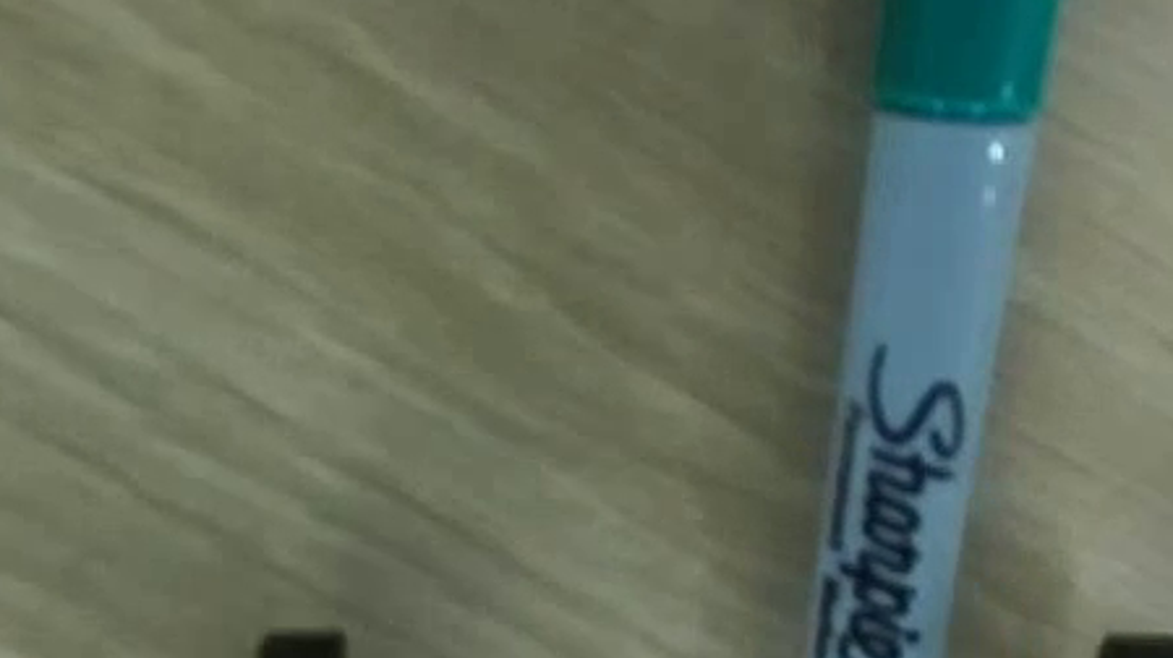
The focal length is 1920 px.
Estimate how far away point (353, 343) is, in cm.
16.0
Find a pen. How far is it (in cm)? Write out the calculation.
Pixel: (910, 432)
Opposite edges: (852, 308), (996, 332)
Size in pixels = √((996 - 852)² + (332 - 308)²) = 146 px
True size ≈ 1.1 cm
Distance = focal length · true size / size in pixels = 1920 · 1.1 / 146 = 14.5 cm
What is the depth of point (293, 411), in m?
0.162
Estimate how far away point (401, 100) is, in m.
0.154
